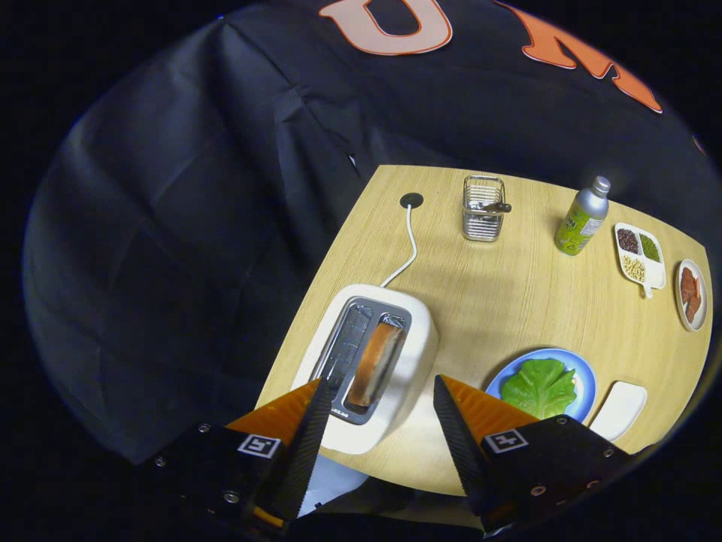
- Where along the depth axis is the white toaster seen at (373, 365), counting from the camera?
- Approx. 8.4 in.
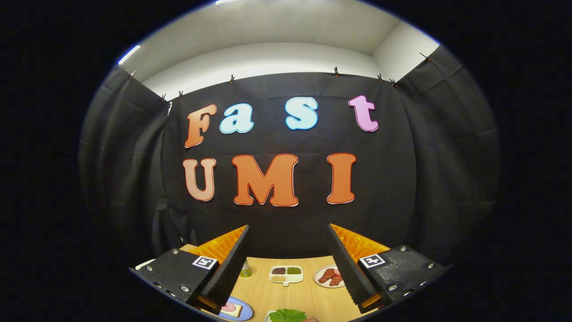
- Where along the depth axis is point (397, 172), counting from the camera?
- Approx. 28.0 in.
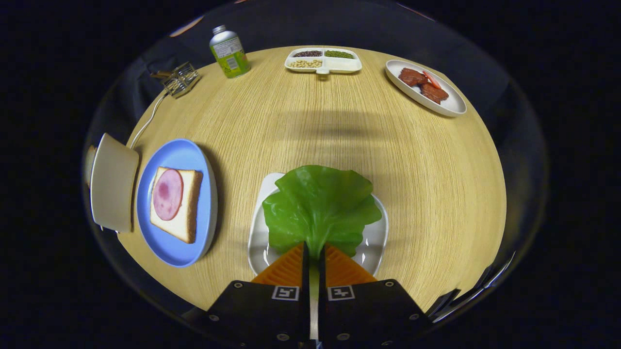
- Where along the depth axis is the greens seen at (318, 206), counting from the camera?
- Approx. 5.6 in.
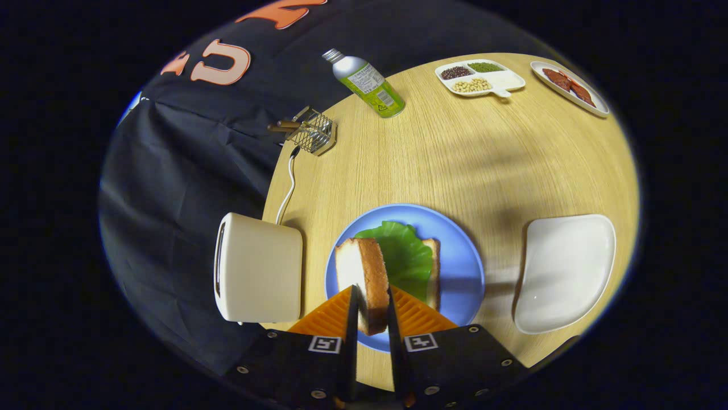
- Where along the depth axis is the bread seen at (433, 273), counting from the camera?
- Approx. 6.8 in.
